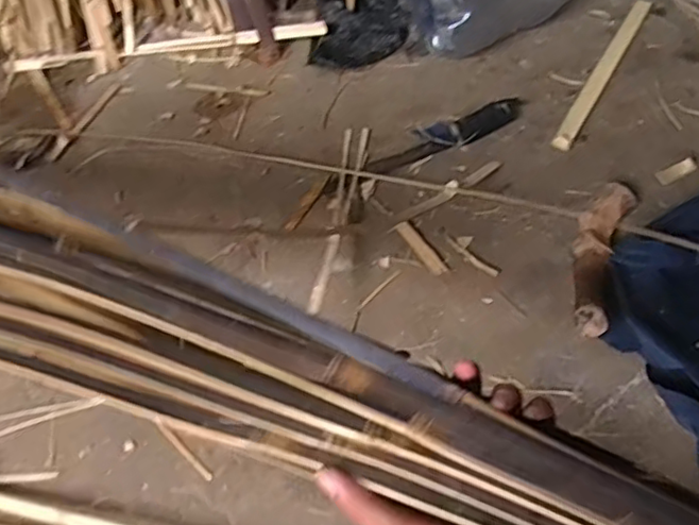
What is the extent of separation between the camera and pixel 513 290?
38.68 inches

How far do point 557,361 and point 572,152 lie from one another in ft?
1.356

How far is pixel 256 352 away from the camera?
0.435 meters

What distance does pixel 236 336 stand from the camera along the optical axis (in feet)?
1.461

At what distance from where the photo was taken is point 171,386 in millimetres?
437

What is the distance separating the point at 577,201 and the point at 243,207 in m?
0.574

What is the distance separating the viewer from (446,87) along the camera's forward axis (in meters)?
1.282

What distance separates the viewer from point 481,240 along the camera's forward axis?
1038mm

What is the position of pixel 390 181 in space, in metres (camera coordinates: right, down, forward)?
(0.072, -0.142, 1.122)

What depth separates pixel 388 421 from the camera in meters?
0.396

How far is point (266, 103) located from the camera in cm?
131.8

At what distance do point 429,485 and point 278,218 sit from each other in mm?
818

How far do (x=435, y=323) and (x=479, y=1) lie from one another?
780 millimetres

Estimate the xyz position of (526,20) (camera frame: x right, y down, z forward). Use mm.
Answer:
(387, -529, 1362)

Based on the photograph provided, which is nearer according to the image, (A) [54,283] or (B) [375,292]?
(A) [54,283]

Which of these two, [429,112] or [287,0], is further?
[287,0]

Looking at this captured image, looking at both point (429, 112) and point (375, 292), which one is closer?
point (375, 292)

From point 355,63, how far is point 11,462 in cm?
93.3

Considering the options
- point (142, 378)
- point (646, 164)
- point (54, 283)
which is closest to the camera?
point (142, 378)

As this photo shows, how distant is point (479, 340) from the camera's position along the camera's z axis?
3.101ft

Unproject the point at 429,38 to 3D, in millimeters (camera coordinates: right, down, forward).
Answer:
(161, -448, 1266)

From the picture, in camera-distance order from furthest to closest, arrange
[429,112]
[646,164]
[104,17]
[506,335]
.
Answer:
1. [104,17]
2. [429,112]
3. [646,164]
4. [506,335]

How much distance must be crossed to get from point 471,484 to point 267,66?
1.192 m
